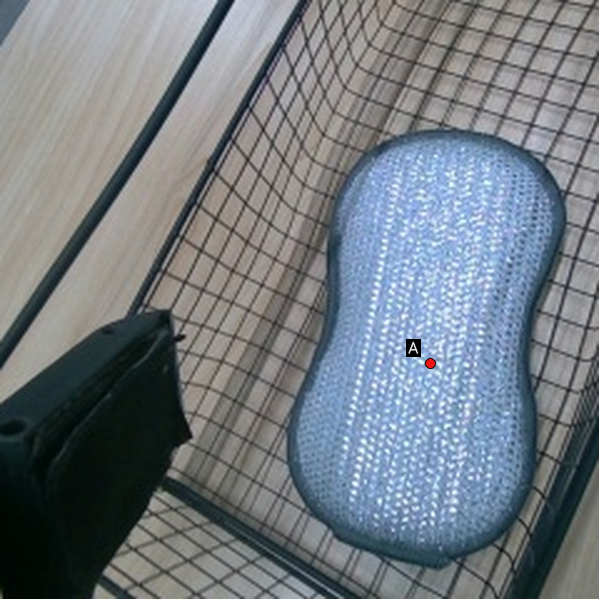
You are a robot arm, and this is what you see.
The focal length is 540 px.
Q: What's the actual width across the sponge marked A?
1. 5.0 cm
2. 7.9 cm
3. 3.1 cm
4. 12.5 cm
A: 2
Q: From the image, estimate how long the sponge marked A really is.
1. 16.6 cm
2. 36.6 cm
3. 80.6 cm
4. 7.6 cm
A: 1
